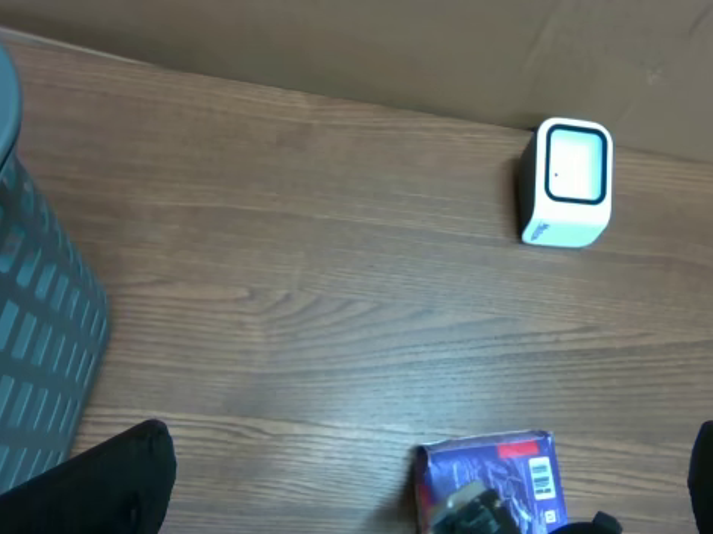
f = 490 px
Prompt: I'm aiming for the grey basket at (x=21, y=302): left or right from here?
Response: left

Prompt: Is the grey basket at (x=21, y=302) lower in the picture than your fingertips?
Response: no

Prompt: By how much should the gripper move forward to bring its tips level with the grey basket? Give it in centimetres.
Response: approx. 17.8 cm

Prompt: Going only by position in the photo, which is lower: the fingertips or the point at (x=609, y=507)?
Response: the point at (x=609, y=507)

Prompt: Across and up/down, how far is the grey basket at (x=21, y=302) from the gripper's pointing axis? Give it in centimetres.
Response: 23.6 cm to the left, 6.8 cm down

